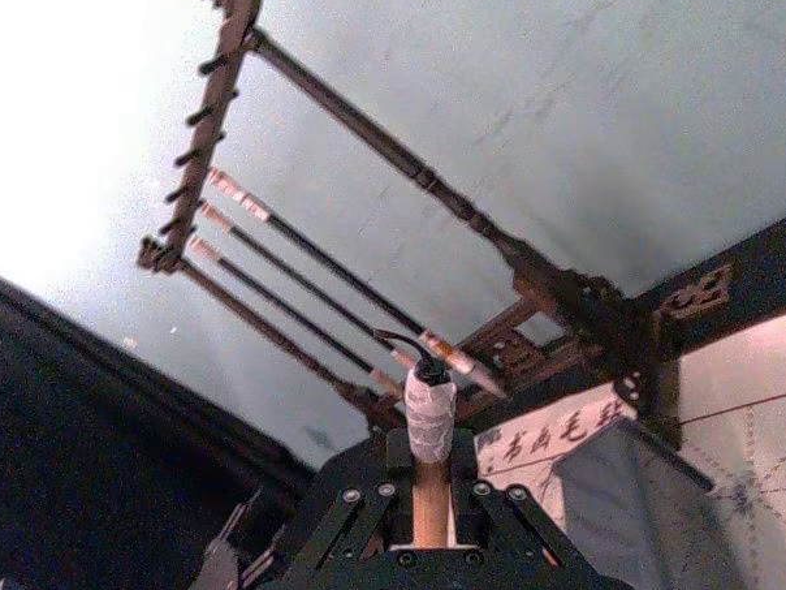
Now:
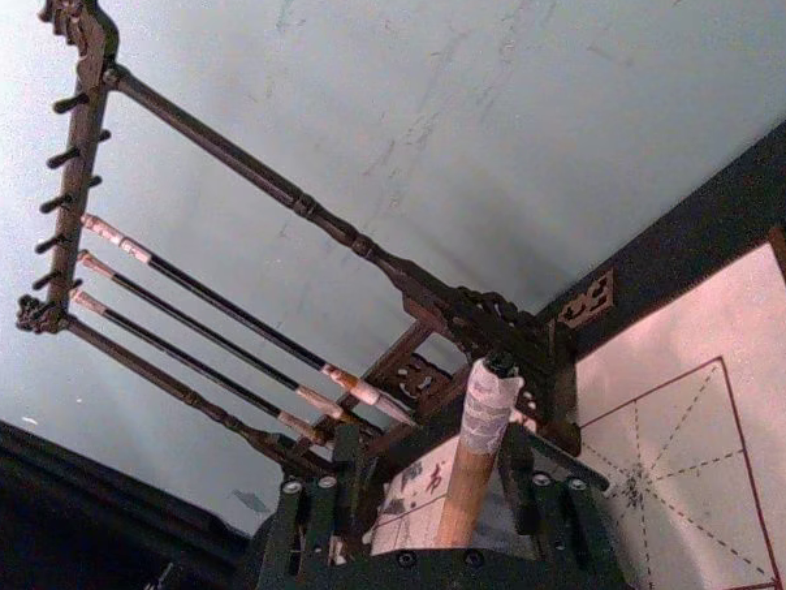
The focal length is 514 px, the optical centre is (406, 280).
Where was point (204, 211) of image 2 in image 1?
[311, 167]
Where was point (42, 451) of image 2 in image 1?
[141, 371]
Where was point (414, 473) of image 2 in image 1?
[492, 438]
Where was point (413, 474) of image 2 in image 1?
[490, 440]
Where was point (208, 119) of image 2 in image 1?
[325, 77]
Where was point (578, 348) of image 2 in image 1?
[684, 341]
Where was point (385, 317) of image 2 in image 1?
[478, 284]
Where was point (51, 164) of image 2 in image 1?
[189, 122]
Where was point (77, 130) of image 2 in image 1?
[213, 90]
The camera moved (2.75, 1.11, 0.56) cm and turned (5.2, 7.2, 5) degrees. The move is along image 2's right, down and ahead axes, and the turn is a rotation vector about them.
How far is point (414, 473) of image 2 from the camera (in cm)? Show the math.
Match in image 1: (492, 438)
Lens distortion: small
With the camera's turn undone = (492, 438) rotated by (-5.2, -7.2, -5) degrees = (444, 482)
Parallax in x = 444 - 414 = 30 px
Pixels from centre = 444 - 406 = 38 px
Depth = (focal length * move right - pixels from centre * move ahead) / parallax = (514 * 2.75 - 38 * 0.56) / 30 = (1413.5 - 21.28) / 30 = 1392.22 / 30 = 46.4 cm
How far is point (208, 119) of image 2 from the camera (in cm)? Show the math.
Match in image 1: (325, 77)
Lens distortion: small
With the camera's turn undone = (325, 77) rotated by (-5.2, -7.2, -5) degrees = (245, 135)
Parallax in x = 245 - 208 = 37 px
Pixels from centre = 245 - 406 = -161 px
Depth = (focal length * move right - pixels from centre * move ahead) / parallax = (514 * 2.75 - (-161) * 0.56) / 37 = (1413.5 - (-90.16)) / 37 = 1503.66 / 37 = 40.6 cm
